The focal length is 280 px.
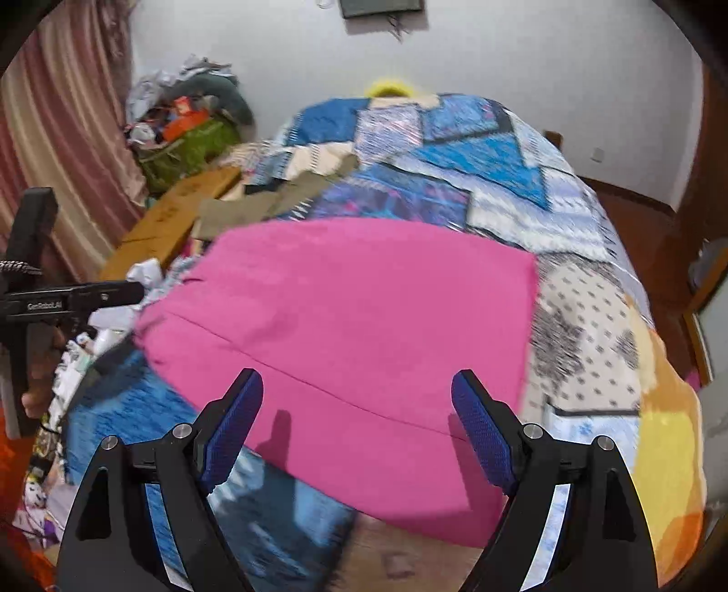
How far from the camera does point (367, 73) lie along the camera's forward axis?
1.12m

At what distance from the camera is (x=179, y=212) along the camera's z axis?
0.67 m

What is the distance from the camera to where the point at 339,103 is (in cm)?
71.0

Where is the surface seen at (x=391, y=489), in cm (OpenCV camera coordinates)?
(1.7, 8.9, 11.1)

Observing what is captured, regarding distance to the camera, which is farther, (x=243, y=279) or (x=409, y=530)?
(x=243, y=279)

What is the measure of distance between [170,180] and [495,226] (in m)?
1.83

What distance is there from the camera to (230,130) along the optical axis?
142.4 cm

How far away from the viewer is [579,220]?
0.32 metres

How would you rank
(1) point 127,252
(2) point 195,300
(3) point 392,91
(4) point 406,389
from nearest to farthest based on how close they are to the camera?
(4) point 406,389
(2) point 195,300
(1) point 127,252
(3) point 392,91

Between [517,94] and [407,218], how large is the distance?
55.49 inches

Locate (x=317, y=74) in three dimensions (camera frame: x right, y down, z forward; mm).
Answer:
(-213, -1247, 1167)

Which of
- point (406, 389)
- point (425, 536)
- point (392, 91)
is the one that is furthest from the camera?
point (392, 91)

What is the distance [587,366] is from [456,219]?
23.9 centimetres

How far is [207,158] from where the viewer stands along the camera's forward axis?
1.16m

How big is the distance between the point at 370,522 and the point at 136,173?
2.10 meters

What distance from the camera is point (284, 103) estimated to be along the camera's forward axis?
133.5cm

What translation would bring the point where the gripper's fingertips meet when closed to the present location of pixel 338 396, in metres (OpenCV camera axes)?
(-0.011, 0.016, 0.021)

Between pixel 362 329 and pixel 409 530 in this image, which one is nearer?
pixel 409 530

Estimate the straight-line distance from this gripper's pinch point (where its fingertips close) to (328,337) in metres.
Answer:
0.06

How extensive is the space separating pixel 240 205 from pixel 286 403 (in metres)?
0.50

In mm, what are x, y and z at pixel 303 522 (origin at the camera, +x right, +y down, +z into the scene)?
(-25, 104, 101)

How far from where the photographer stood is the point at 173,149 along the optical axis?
1180 millimetres

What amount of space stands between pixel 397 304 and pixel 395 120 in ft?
2.14

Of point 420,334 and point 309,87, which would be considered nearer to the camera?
point 420,334

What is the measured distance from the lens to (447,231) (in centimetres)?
25.5

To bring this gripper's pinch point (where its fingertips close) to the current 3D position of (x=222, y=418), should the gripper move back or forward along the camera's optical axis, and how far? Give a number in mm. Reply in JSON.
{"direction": "back", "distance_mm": 54}

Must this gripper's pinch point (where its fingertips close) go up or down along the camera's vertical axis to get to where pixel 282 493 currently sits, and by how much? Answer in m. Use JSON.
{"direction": "down", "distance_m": 0.058}
